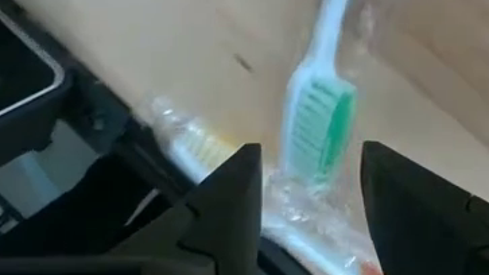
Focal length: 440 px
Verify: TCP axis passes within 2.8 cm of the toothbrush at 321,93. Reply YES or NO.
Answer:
YES
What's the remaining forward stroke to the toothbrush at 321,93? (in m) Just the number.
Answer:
0.01
